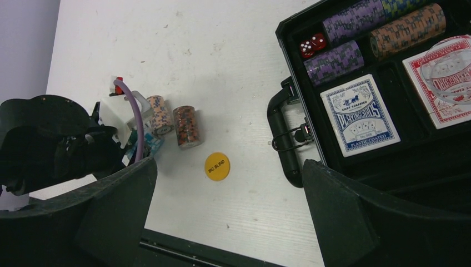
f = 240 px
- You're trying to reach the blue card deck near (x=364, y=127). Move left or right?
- My answer: right.
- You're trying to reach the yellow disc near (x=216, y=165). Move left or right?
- My answer: left.
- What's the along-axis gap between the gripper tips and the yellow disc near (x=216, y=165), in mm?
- 139 millimeters or so.
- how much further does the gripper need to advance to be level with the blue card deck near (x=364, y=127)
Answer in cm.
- The blue card deck near (x=364, y=127) is 11.1 centimeters ahead.
